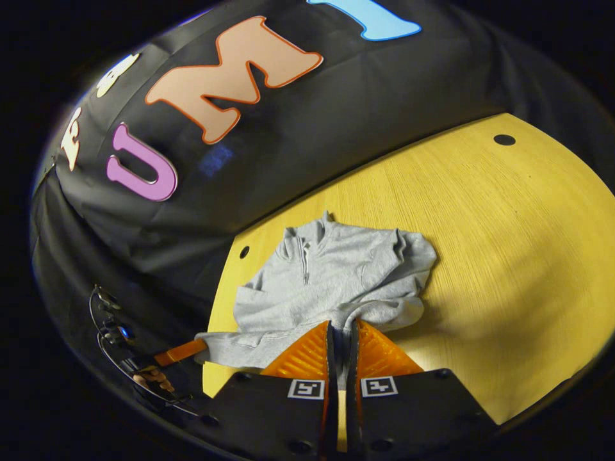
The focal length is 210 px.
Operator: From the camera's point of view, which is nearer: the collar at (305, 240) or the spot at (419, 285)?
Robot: The spot at (419, 285)
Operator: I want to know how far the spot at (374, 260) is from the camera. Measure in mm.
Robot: Approx. 282 mm
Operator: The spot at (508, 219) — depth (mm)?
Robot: Approx. 209 mm
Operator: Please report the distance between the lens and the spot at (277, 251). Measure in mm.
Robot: Approx. 513 mm
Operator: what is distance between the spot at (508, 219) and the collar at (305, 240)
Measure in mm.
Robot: Approx. 438 mm
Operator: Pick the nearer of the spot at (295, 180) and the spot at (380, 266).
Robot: The spot at (380, 266)
